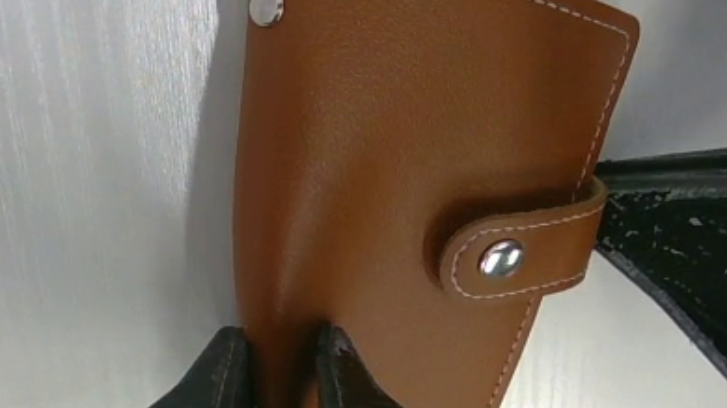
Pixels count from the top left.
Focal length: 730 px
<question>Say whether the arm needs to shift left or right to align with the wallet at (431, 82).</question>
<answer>Right</answer>
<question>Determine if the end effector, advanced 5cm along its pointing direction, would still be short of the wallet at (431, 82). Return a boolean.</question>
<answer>False</answer>
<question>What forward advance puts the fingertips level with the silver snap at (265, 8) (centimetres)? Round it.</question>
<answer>3cm</answer>
